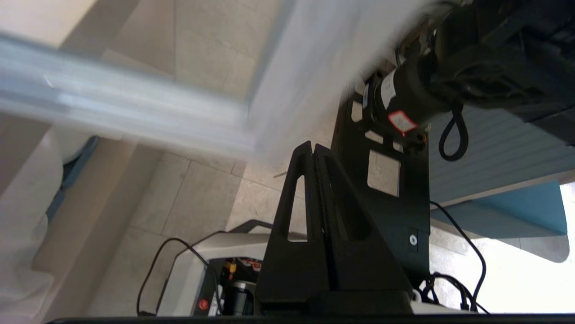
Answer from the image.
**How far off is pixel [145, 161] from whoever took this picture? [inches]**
Roughly 38.8 in.

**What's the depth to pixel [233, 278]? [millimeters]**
1024 mm, roughly.

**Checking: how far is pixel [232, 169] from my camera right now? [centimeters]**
The depth is 141.7 cm.

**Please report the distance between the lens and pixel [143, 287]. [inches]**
Its depth is about 43.0 in.

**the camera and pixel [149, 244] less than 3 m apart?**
Yes

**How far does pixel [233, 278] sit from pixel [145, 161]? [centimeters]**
About 50.0 cm, straight-line.

